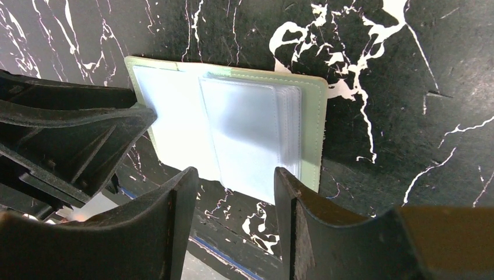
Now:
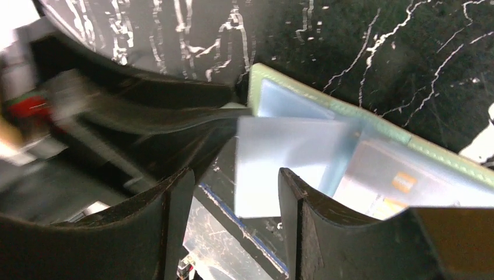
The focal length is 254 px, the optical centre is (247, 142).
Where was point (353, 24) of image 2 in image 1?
[177, 11]
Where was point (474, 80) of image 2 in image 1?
[253, 30]
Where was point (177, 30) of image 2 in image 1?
[71, 52]
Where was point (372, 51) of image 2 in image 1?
[195, 28]
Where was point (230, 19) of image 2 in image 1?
[104, 31]
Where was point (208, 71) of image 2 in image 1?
[105, 82]
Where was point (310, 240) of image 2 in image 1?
on the gripper
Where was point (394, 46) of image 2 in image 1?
[204, 20]
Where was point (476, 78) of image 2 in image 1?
[253, 28]
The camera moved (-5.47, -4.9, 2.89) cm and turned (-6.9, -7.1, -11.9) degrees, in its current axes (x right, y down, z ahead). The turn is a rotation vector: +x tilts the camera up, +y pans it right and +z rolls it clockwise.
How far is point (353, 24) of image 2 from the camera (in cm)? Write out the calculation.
Match in image 1: (177, 11)
Lens distortion: small
With the camera's turn undone = (177, 11) rotated by (6.9, 7.1, 11.9) degrees = (239, -36)
Shift in x = 239 - 353 = -114 px
Pixels from centre = 239 - 247 = -8 px
Depth = (focal length * move right - pixels from centre * move ahead) / shift = (254 * (-5.47) - (-8) * 2.89) / (-114) = (-1389.38 - (-23.12)) / (-114) = -1366.26 / (-114) = 12.0 cm
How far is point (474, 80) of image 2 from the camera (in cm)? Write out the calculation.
Match in image 1: (253, 30)
Lens distortion: small
With the camera's turn undone = (253, 30) rotated by (6.9, 7.1, 11.9) degrees = (314, -3)
Shift in x = 314 - 474 = -160 px
Pixels from centre = 314 - 247 = 67 px
Depth = (focal length * move right - pixels from centre * move ahead) / shift = (254 * (-5.47) - 67 * 2.89) / (-160) = (-1389.38 - 193.63) / (-160) = -1583.01 / (-160) = 9.9 cm
